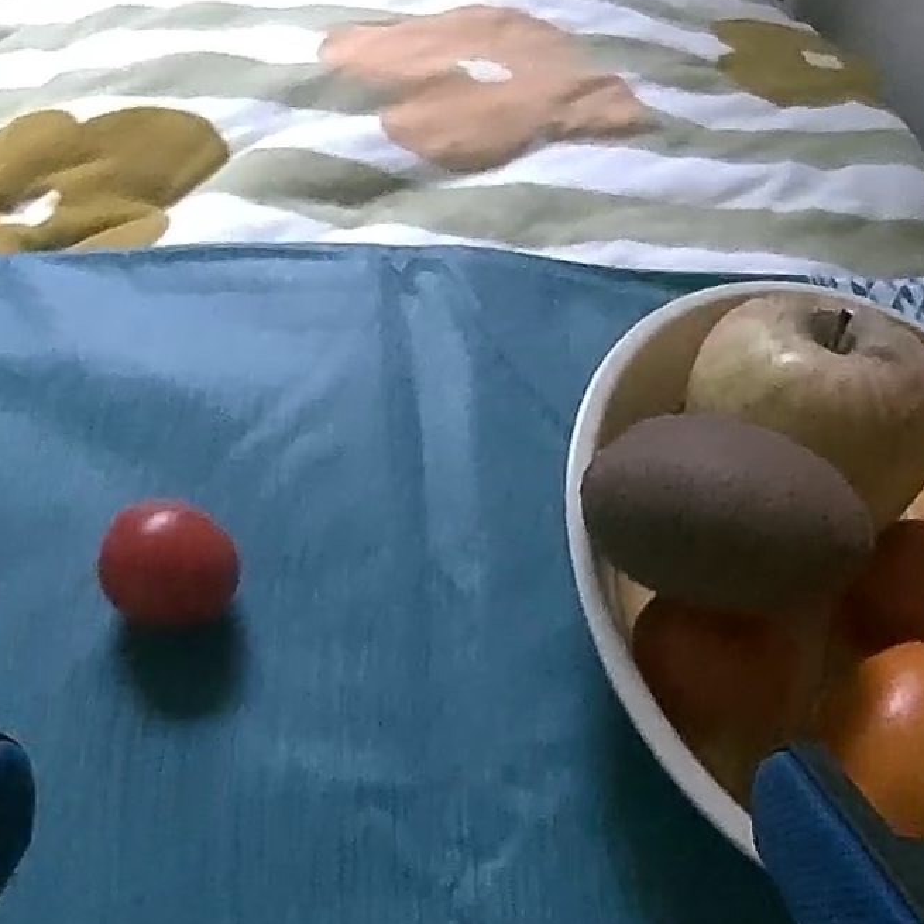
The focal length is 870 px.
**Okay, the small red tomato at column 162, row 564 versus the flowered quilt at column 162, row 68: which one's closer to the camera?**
The nearer one is the small red tomato.

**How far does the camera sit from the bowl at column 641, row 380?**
Looks like 23.0 cm.

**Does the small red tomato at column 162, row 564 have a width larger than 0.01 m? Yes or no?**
yes

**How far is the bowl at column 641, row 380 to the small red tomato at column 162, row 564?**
Just about 13.5 cm.

